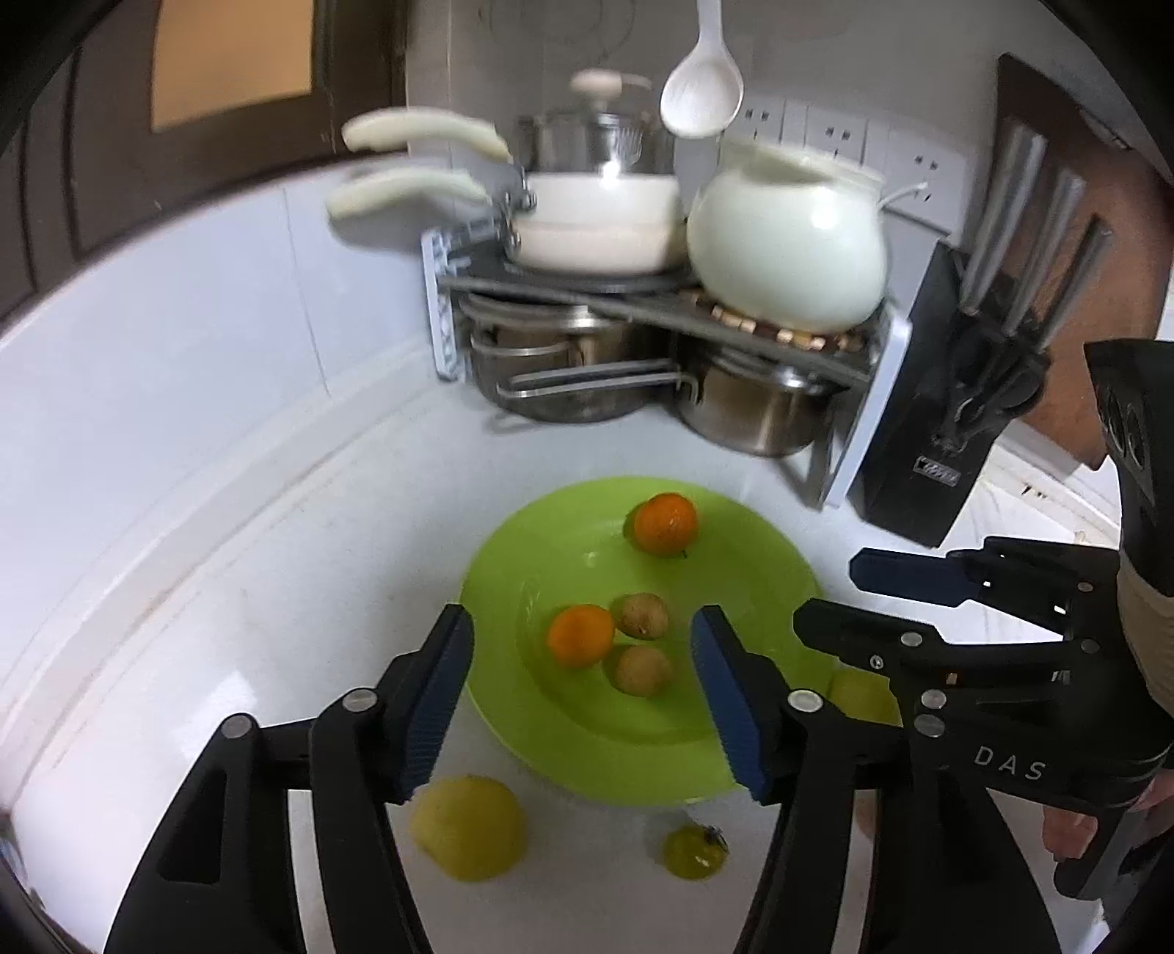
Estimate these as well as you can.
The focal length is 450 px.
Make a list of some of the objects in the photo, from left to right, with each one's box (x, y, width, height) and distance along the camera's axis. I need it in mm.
1. yellow lemon: [409, 776, 117, 106]; 138 mm
2. metal pot rack: [422, 217, 489, 291]; 376 mm
3. stainless steel pot: [457, 294, 227, 129]; 347 mm
4. green plate: [461, 477, 373, 329]; 292 mm
5. stainless steel pot: [519, 109, 154, 67]; 270 mm
6. orange fruit: [546, 605, 68, 64]; 218 mm
7. brown round fruit: [614, 646, 59, 52]; 211 mm
8. brown round fruit: [615, 593, 55, 47]; 239 mm
9. orange fruit: [632, 492, 67, 64]; 270 mm
10. yellow lemon: [663, 824, 66, 57]; 144 mm
11. stainless steel pot: [677, 346, 162, 111]; 347 mm
12. black knife block: [861, 243, 153, 304]; 283 mm

